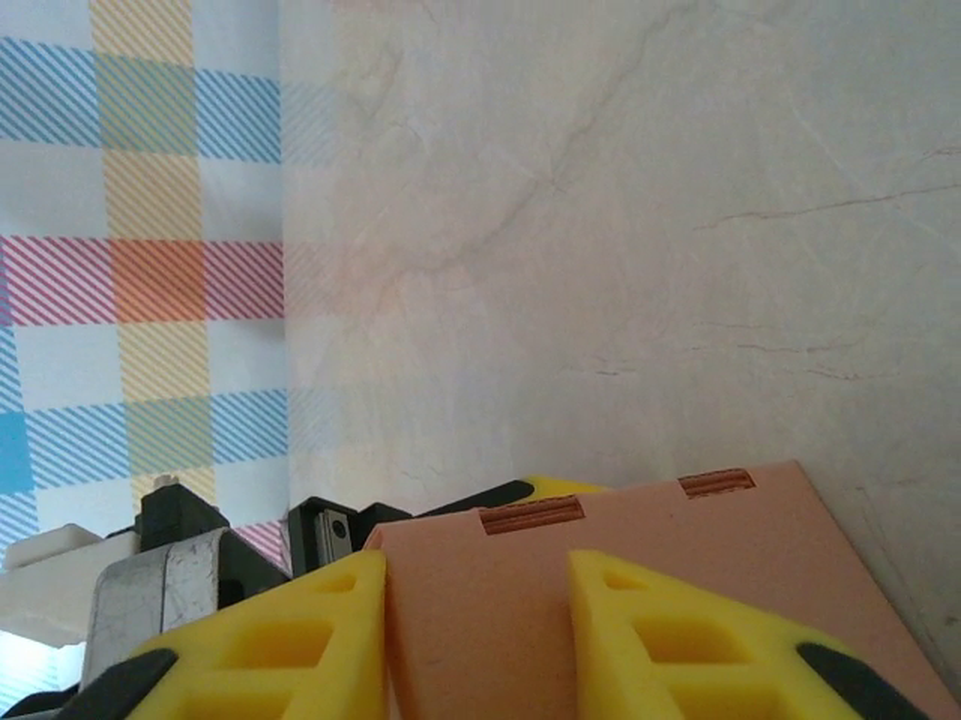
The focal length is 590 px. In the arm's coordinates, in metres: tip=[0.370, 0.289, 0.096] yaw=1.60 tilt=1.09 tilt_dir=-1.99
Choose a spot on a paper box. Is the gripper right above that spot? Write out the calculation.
Paper box: at (481, 615)
Spot straight below the gripper: (497, 580)
Gap right in the image ≈ 0.002 m
Gap up in the image ≈ -0.004 m
Image right, in the arm's axes = (cos(yaw), sin(yaw)) = (cos(1.60), sin(1.60)) = (-0.029, 1.000)
Image up, in the arm's axes = (-sin(yaw), cos(yaw)) = (-1.000, -0.029)
Move = gap right * image right + gap up * image up = 0.002 * (-0.029, 1.000) + (-0.004) * (-1.000, -0.029) = (0.004, 0.002) m
New position = tip + move = (0.370, 0.289) + (0.004, 0.002) = (0.374, 0.291) m
Length of the move = sqrt(0.004^2 + 0.002^2) = 0.004 m
Lined up (within 0.02 m)? 0.004 < 0.02, so yes
